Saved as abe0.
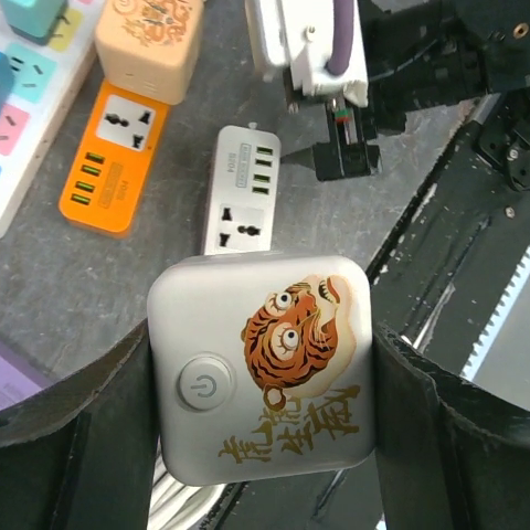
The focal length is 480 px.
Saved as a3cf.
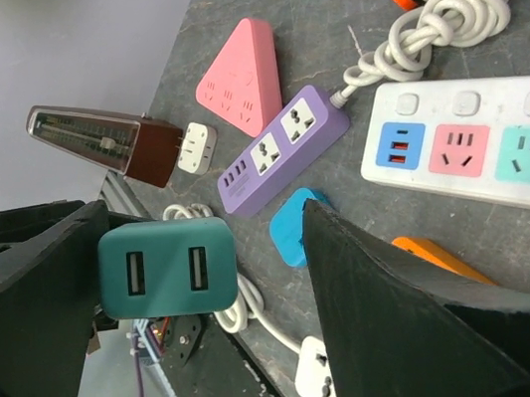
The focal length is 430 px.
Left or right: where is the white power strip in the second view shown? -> Right
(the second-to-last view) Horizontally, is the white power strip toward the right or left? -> Left
